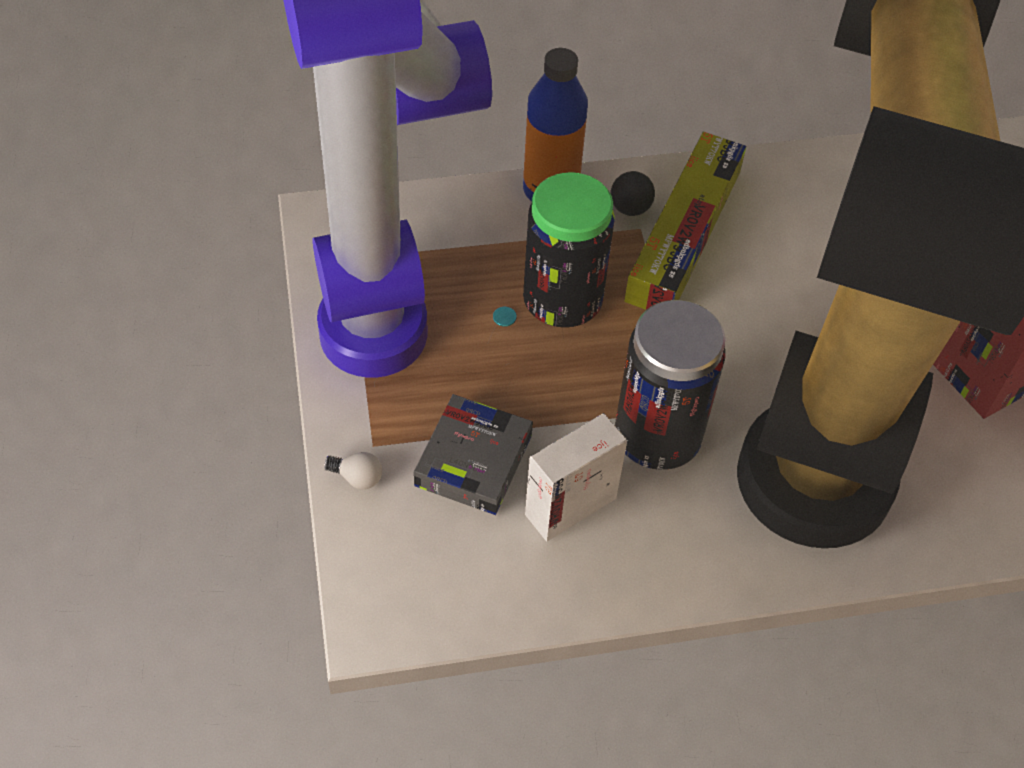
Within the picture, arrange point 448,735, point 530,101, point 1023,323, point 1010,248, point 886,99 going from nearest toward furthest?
point 1010,248
point 886,99
point 1023,323
point 530,101
point 448,735

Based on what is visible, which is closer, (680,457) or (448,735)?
(680,457)

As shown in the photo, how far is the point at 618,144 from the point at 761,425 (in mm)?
1220

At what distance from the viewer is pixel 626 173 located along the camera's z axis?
51.89 inches

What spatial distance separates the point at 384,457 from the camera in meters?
1.177

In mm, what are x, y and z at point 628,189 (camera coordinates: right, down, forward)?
(110, -184, 1307)

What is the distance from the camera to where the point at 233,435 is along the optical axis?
77.17 inches

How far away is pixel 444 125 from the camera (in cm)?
231.7

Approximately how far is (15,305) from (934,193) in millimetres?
1663

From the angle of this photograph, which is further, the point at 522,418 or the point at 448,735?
the point at 448,735

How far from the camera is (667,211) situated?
129.2 centimetres

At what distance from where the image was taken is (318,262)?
1158 millimetres

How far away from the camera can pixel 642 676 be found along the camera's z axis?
1.775 m

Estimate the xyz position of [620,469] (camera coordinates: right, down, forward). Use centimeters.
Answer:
(8.8, 6.9, 111.9)

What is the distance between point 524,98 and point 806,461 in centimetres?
141.2

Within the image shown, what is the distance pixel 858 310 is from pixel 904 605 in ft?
1.277

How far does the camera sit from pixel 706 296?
1287 mm
